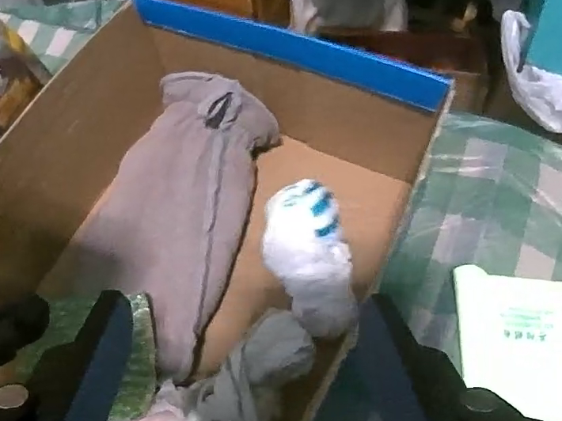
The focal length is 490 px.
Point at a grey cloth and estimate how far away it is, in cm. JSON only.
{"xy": [165, 232], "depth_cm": 30.7}
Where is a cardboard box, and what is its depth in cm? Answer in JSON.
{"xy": [358, 118], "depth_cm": 30.1}
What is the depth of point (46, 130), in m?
0.302
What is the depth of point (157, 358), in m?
0.278
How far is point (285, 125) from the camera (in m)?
0.354
